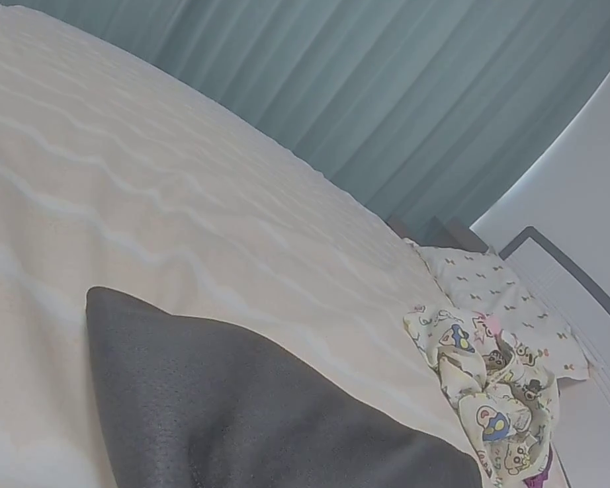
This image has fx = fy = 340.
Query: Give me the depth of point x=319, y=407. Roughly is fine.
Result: 16 centimetres.
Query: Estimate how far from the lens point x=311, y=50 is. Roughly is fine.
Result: 141 centimetres.
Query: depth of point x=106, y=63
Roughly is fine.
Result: 63 centimetres.
